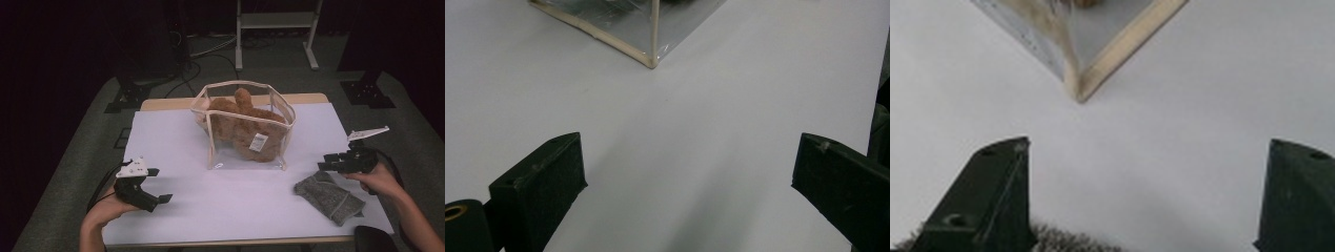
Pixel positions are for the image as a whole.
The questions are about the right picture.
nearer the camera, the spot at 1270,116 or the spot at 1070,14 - The spot at 1270,116.
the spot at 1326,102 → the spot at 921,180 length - 16.9 centimeters.
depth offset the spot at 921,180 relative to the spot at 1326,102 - 4.3 centimeters.
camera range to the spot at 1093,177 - 19.7 centimeters.
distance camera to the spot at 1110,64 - 22.2 centimeters.
